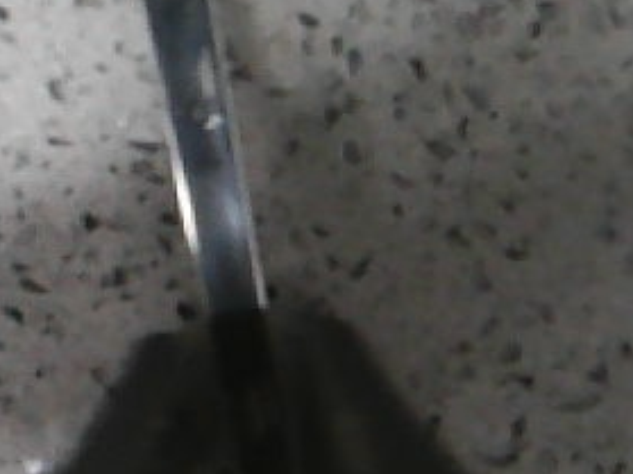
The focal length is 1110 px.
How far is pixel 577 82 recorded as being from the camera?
0.405ft

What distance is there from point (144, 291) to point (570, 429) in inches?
1.99

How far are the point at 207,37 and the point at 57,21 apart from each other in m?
0.017

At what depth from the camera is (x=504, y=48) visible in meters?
0.122

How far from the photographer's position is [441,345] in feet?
0.423

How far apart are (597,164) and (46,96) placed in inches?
2.39

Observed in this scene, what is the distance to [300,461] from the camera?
12.5cm

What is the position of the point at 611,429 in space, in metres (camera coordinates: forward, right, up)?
(0.133, 0.033, -0.021)

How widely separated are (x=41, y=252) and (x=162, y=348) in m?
0.021

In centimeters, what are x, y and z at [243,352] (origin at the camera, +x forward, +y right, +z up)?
(12.2, -0.8, -1.2)

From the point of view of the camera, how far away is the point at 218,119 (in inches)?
4.60

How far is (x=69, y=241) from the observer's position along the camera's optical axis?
4.79 inches

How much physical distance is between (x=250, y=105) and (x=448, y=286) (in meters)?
0.030

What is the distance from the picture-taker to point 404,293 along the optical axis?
0.417 feet

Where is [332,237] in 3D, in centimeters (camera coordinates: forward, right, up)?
(12.5, 0.2, 0.0)

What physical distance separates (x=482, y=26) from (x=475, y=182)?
0.68 inches

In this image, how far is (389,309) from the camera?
127 mm

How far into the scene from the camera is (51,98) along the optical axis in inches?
4.64
